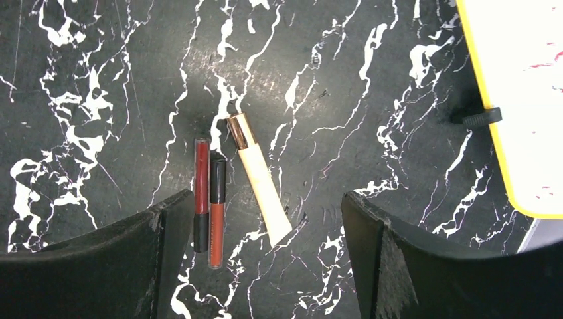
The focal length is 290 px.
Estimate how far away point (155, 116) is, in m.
0.238
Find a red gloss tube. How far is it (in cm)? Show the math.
Position in the image: (202, 142)
Edge pixels: (200, 252), (202, 137)
Size in the image = sqrt((202 - 200)**2 + (252 - 137)**2) = 115 px
True size ~ 10.4 cm
Distance from the camera = focal length * true size / size in the image = 290 * 10.4 / 115 = 26.2 cm
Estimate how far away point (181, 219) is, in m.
0.127
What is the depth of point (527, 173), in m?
0.283
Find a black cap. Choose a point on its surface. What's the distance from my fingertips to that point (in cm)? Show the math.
Where the fingertips would meet: at (266, 196), depth ~ 14.9 cm
Black cap: at (218, 173), depth ~ 25.0 cm
Ahead = object depth - fingertip depth = 25.0 - 14.9 = 10.1 cm
Right of the fingertips ~ -4.7 cm
Down from the fingertips ~ -0.8 cm
Distance = sqrt(ahead**2 + right**2 + down**2) = sqrt(10.1**2 + (-4.7)**2 + (-0.8)**2) = 11.2 cm
